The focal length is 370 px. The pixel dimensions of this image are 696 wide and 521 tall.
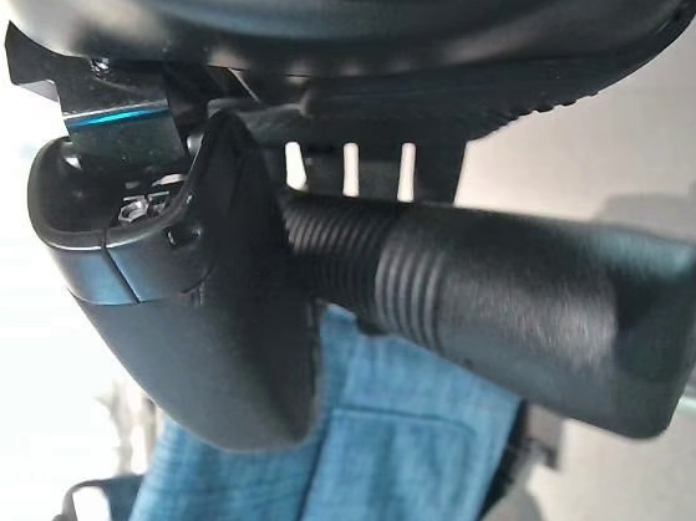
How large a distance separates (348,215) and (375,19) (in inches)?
1.83

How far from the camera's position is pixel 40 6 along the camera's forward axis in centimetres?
4.7

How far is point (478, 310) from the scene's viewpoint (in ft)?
0.236

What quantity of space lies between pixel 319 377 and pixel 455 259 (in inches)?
1.85

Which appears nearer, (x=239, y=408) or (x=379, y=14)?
(x=379, y=14)

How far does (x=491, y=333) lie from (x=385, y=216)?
35mm

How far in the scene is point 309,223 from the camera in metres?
0.092

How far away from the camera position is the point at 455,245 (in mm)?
77

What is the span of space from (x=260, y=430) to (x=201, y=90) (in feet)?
0.222

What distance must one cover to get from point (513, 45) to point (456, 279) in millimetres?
39

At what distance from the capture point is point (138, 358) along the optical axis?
0.212 ft

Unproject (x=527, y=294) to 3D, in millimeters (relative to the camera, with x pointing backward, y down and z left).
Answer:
(-68, 6, -31)

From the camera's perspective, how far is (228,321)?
0.209 ft

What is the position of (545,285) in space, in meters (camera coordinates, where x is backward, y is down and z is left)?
(-0.066, 0.004, -0.034)

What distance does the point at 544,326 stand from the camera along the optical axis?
0.065m

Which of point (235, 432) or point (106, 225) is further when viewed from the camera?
point (235, 432)

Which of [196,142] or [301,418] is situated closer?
[196,142]

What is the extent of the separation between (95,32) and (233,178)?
0.085 feet

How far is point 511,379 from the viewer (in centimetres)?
7.0

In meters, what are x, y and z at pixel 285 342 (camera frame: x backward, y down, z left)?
(-0.079, 0.018, 0.013)

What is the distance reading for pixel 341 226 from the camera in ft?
0.293
